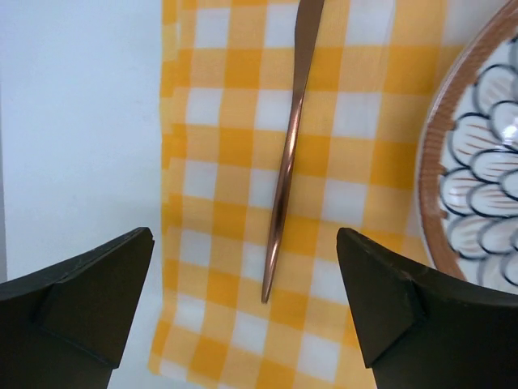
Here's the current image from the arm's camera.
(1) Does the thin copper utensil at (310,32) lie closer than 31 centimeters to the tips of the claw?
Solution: yes
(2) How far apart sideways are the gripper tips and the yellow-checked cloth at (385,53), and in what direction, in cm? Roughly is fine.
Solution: right 8 centimeters
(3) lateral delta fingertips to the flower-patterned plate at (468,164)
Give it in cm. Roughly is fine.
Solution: right 11 centimeters
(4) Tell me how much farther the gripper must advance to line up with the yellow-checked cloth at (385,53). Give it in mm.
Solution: 90 millimeters
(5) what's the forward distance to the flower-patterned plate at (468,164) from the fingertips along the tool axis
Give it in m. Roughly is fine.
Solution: 0.03 meters
